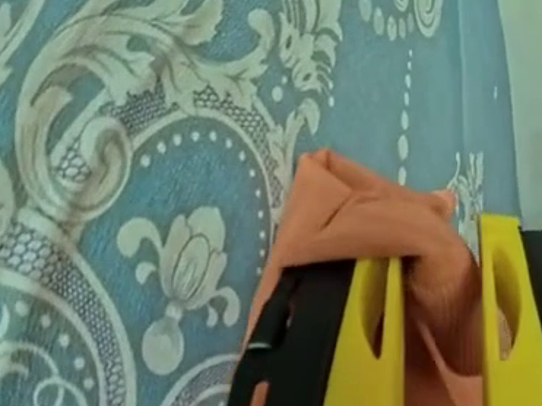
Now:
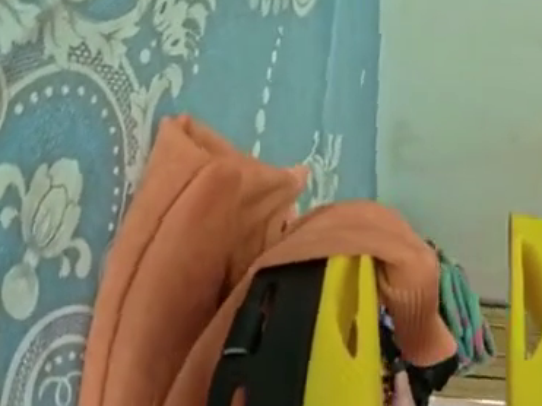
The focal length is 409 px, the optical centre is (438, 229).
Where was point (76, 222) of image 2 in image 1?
[222, 270]
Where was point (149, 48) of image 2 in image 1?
[281, 86]
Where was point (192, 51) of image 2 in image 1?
[325, 84]
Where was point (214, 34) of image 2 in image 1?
[344, 64]
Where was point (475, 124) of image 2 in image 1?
out of view
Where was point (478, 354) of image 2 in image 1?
out of view
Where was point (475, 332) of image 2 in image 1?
out of view
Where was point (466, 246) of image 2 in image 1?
out of view
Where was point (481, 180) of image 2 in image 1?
out of view
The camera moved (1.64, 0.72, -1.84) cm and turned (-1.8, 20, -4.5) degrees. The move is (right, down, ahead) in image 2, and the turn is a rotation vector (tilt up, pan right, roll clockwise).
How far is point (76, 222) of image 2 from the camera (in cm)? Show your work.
Match in image 1: (222, 270)
Lens distortion: too large to triangulate
Depth: about 14.3 cm
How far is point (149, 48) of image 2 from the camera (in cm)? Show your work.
Match in image 1: (281, 86)
Lens distortion: too large to triangulate
Depth: about 17.4 cm
